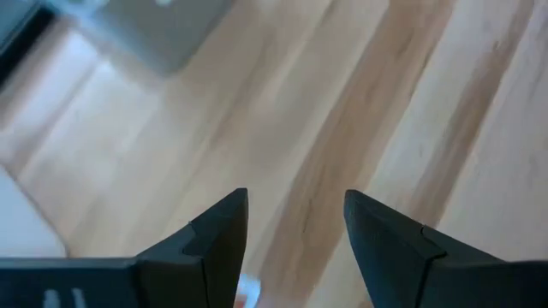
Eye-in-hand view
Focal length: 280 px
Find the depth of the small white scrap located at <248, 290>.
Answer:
Approximately 17.1 centimetres.
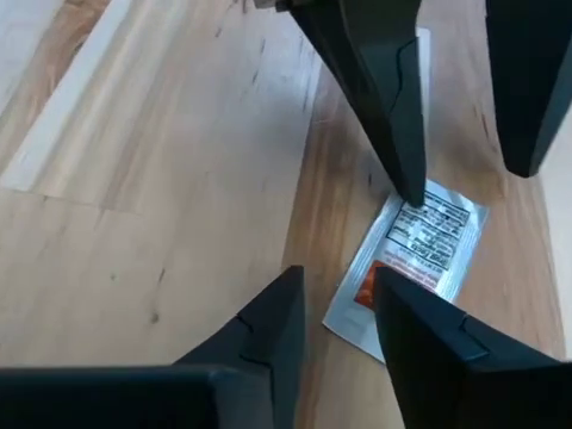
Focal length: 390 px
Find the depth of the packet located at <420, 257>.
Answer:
Approximately 10.9 centimetres.
